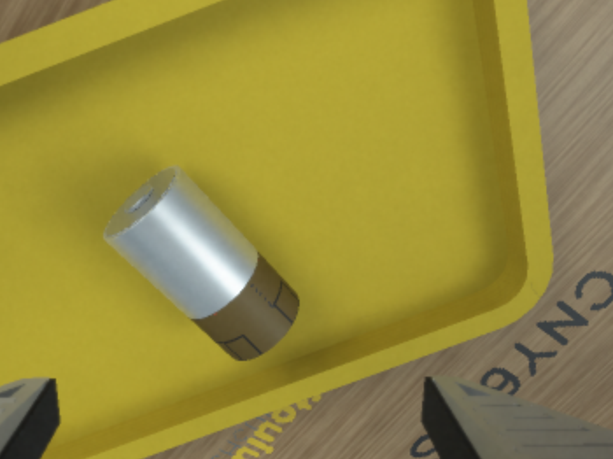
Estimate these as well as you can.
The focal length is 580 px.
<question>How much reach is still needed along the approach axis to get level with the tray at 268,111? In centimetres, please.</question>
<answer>6.7 centimetres.</answer>
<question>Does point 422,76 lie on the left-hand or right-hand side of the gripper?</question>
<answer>Right.</answer>
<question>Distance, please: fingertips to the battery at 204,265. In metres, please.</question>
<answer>0.047 metres.</answer>
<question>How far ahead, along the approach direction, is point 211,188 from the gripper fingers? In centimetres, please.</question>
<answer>6.9 centimetres.</answer>
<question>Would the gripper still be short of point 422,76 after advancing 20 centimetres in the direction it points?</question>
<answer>Nope.</answer>
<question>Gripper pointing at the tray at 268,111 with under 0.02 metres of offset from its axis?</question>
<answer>Nope.</answer>
